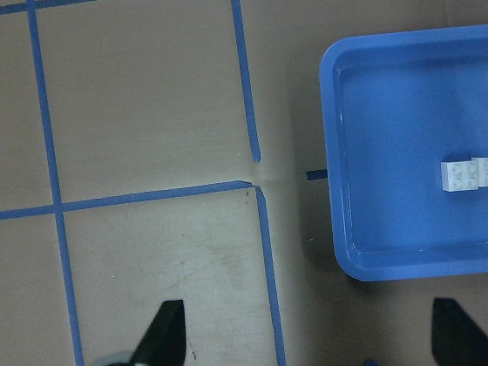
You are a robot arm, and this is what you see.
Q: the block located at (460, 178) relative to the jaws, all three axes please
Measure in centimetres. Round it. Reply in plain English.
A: Approximately 19 centimetres right, 1 centimetre up and 28 centimetres forward.
